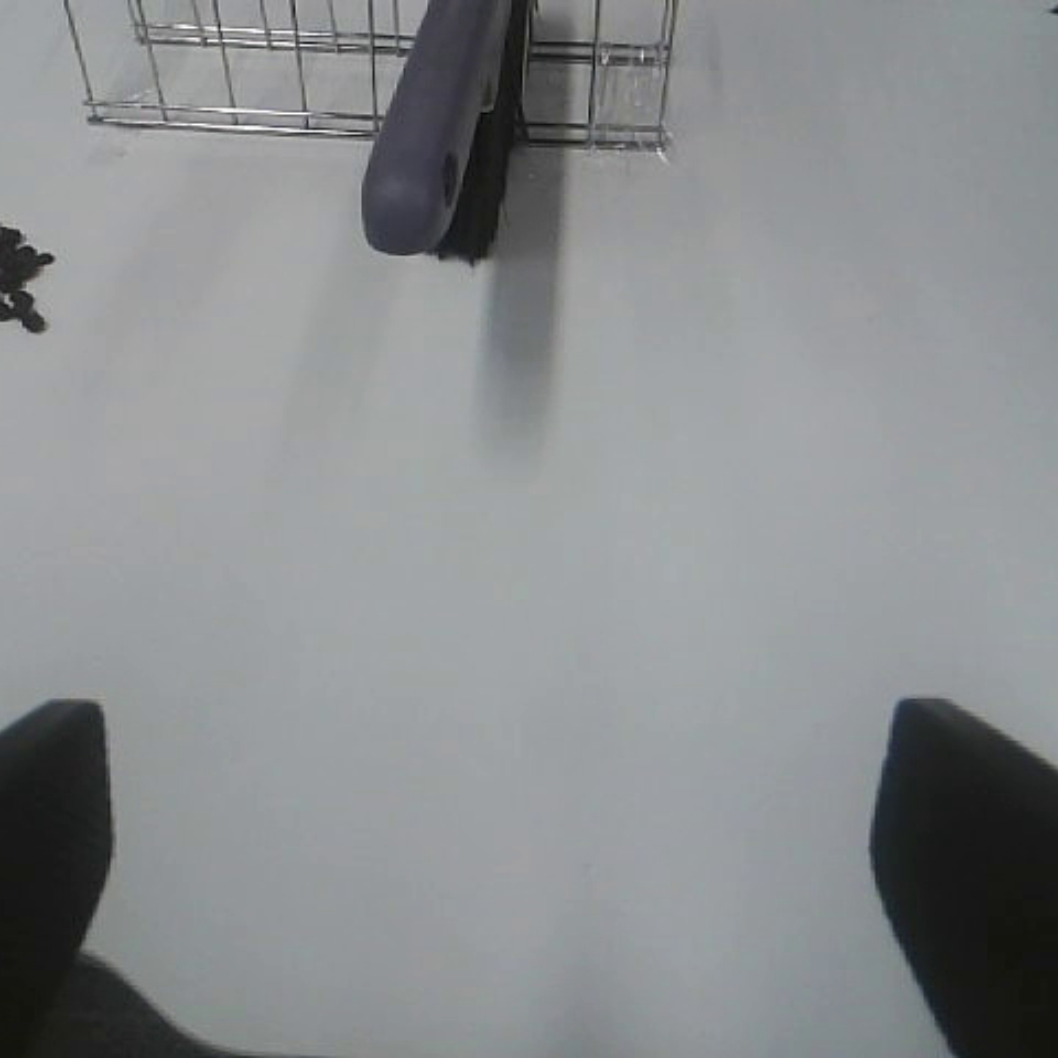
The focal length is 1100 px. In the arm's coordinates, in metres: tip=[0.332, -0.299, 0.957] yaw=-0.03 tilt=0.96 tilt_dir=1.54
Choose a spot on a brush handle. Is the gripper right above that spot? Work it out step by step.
Brush handle: pixel (417, 164)
Where the gripper would land: below the image
Offset right in the image ~ -0.020 m
Offset up in the image ~ 0.232 m
Image right, in the arm's axes = (cos(yaw), sin(yaw)) = (cos(-0.03), sin(-0.03)) = (1.000, -0.030)
Image up, in the arm's axes = (-sin(yaw), cos(yaw)) = (0.030, 1.000)
Move = offset right * image right + offset up * image up = -0.020 * (1.000, -0.030) + 0.232 * (0.030, 1.000) = (-0.013, 0.233) m
Target = tip + move = (0.332, -0.299) + (-0.013, 0.233) = (0.319, -0.066) m
Length of the move = sqrt((-0.013)**2 + 0.233**2) = 0.233 m
Lined up (within 0.02 m)? 0.233 >= 0.02, so no
